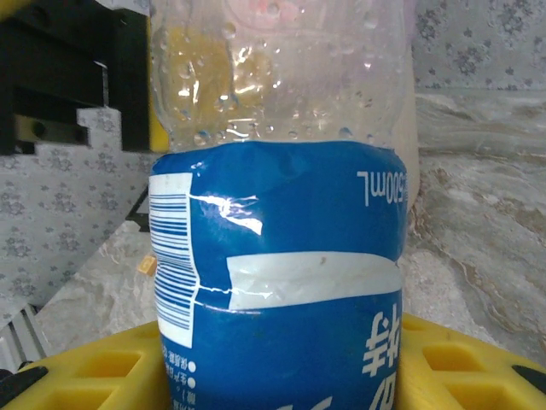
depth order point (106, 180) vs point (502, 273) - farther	point (106, 180)
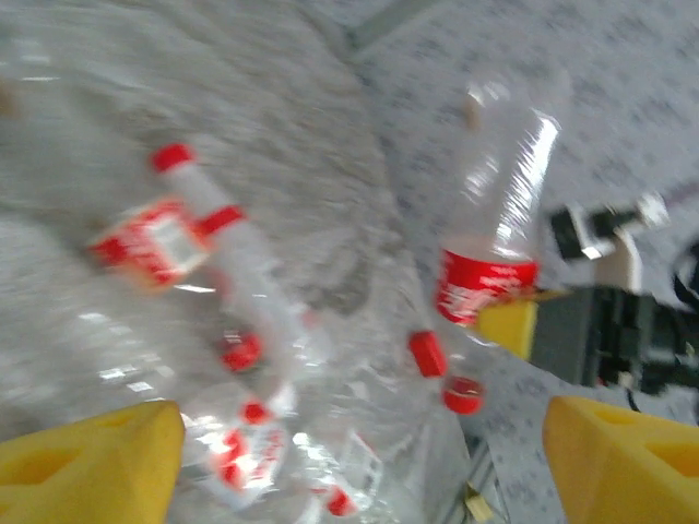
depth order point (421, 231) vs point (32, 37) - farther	point (421, 231)
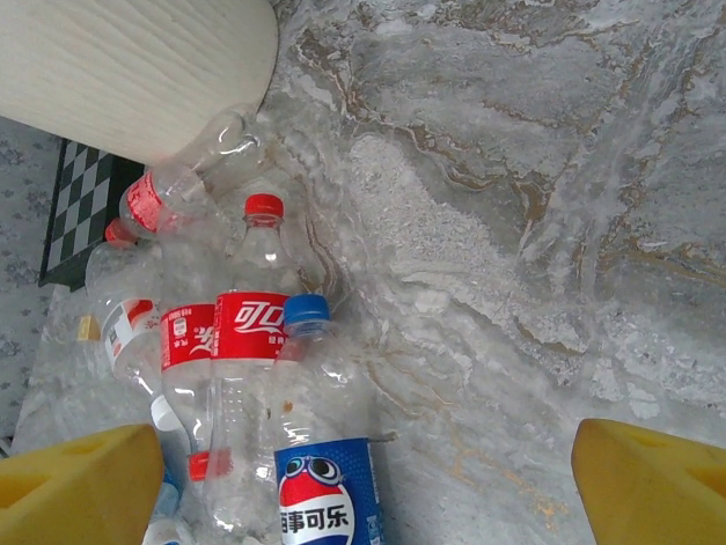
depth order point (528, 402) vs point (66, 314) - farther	point (66, 314)
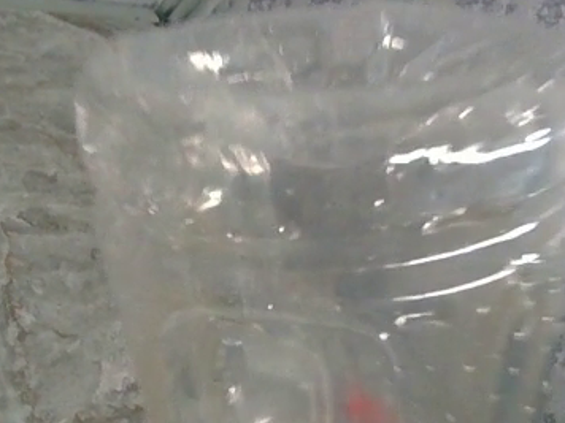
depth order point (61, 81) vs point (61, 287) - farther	point (61, 81)
